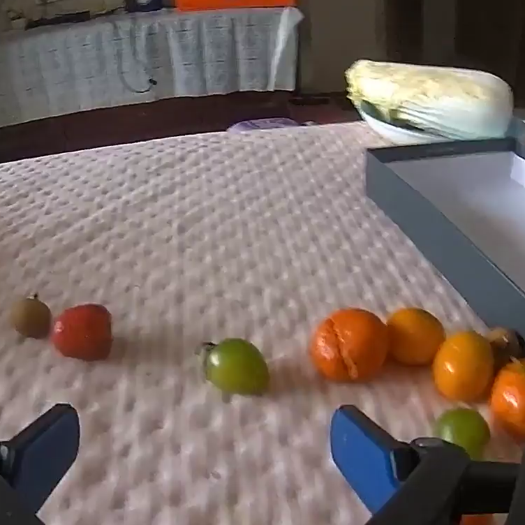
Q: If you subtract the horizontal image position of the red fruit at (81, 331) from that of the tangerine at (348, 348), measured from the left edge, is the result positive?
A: Yes.
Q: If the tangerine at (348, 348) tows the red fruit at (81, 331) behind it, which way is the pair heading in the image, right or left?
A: Right.
